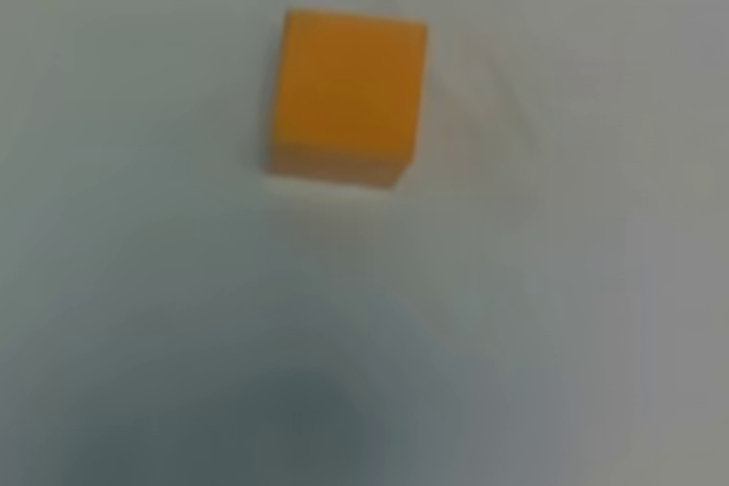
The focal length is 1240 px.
For a two-finger grasp, how wide is the orange block at (352, 68)? ~39 mm
What's the depth of the orange block at (352, 68) in this frame? ~342 mm
